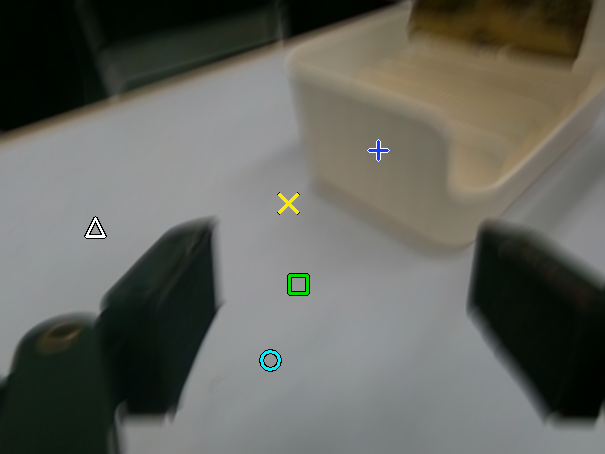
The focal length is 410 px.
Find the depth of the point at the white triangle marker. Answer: 292 mm
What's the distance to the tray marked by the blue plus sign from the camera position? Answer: 226 mm
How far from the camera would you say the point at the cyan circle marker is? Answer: 203 mm
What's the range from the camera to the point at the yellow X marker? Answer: 293 mm
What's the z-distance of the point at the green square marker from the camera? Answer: 237 mm
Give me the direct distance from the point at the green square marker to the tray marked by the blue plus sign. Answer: 89 mm
